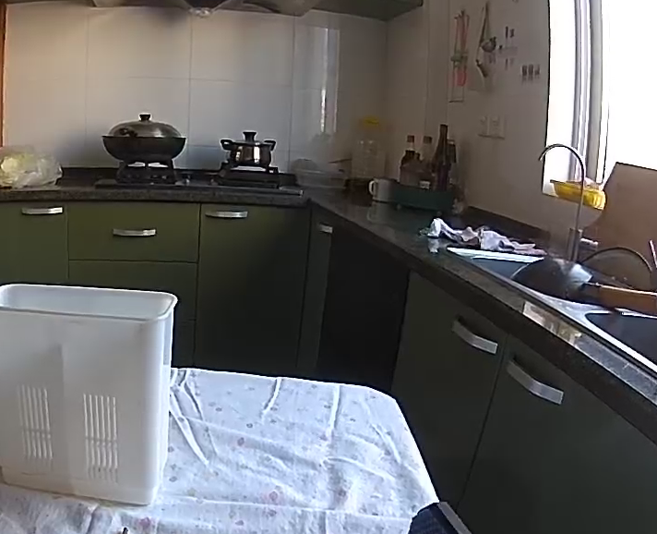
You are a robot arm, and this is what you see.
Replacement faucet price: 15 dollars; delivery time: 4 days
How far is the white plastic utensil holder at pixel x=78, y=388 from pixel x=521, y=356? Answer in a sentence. Taking depth into account, the white plastic utensil holder at pixel x=78, y=388 and pixel x=521, y=356 are 0.64 m apart.
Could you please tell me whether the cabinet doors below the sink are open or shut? They are shut.
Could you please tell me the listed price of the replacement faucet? 15 dollars
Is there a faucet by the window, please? Yes, there is a faucet at the sink by the window.
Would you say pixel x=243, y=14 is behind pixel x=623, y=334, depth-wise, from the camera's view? yes
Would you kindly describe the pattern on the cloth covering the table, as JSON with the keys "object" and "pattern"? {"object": "tablecloth", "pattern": "small scattered spots on a pale background"}
